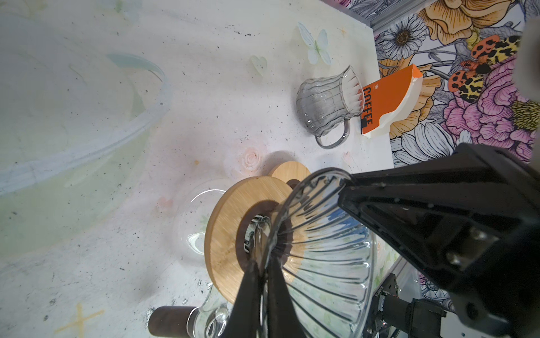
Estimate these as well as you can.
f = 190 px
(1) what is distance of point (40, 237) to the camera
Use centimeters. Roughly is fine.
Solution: Point (40, 237) sits about 17 cm away.
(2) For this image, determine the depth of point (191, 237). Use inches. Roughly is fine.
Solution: Looks like 10 in.
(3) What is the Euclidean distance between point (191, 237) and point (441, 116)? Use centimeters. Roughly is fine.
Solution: About 77 cm.
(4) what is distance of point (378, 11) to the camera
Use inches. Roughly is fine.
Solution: Approximately 25 in.
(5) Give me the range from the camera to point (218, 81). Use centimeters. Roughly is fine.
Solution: Estimated at 28 cm.
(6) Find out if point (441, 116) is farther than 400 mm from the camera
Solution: yes
